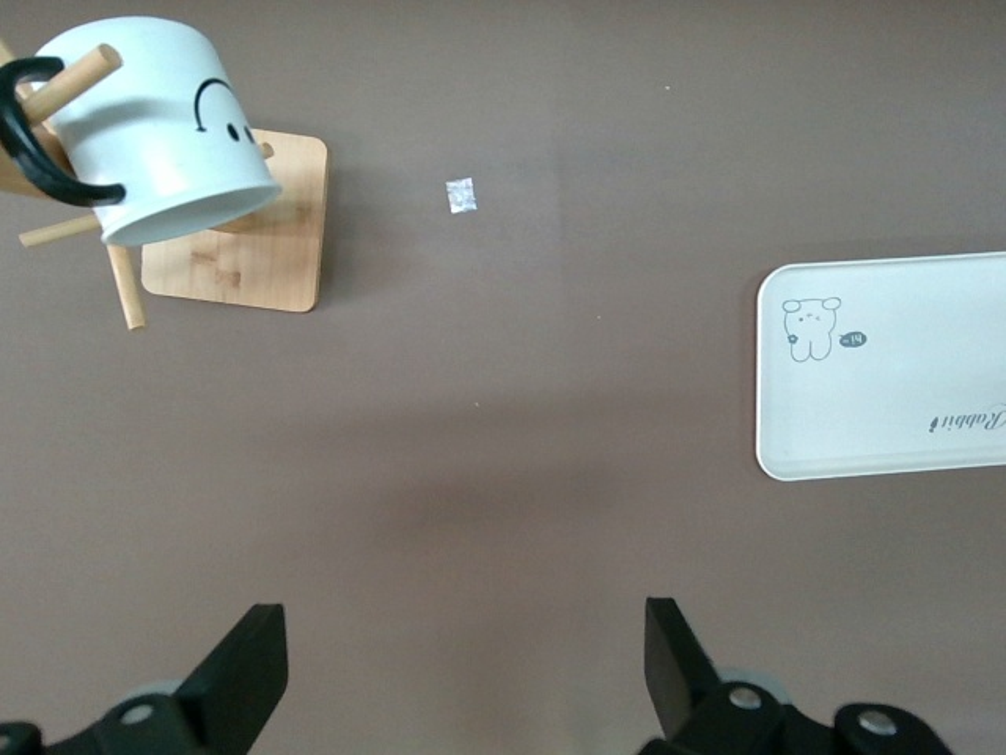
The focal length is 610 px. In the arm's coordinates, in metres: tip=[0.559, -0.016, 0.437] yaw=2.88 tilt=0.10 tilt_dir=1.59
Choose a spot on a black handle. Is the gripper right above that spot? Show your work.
Black handle: pixel (51, 180)
Where the gripper would land: (485, 365)
Offset right in the image ~ -0.185 m
Offset up in the image ~ 0.134 m
Image right, in the arm's axes = (cos(yaw), sin(yaw)) = (cos(2.88), sin(2.88)) = (-0.966, 0.259)
Image up, in the arm's axes = (-sin(yaw), cos(yaw)) = (-0.259, -0.966)
Move = offset right * image right + offset up * image up = -0.185 * (-0.966, 0.259) + 0.134 * (-0.259, -0.966) = (0.144, -0.177) m
Goal = tip + move = (0.559, -0.016) + (0.144, -0.177) = (0.703, -0.193) m
Length of the move = sqrt(0.144**2 + (-0.177)**2) = 0.228 m
Lined up (within 0.02 m)? 0.228 >= 0.02, so no
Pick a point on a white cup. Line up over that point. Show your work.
White cup: pixel (162, 129)
Where the gripper would land: (485, 365)
Offset right in the image ~ -0.148 m
Offset up in the image ~ 0.160 m
Image right, in the arm's axes = (cos(yaw), sin(yaw)) = (cos(2.88), sin(2.88)) = (-0.966, 0.259)
Image up, in the arm's axes = (-sin(yaw), cos(yaw)) = (-0.259, -0.966)
Move = offset right * image right + offset up * image up = -0.148 * (-0.966, 0.259) + 0.160 * (-0.259, -0.966) = (0.102, -0.193) m
Goal = tip + move = (0.559, -0.016) + (0.102, -0.193) = (0.661, -0.209) m
Length of the move = sqrt(0.102**2 + (-0.193)**2) = 0.218 m
Lined up before the move (within 0.02 m)? 0.218 >= 0.02, so no
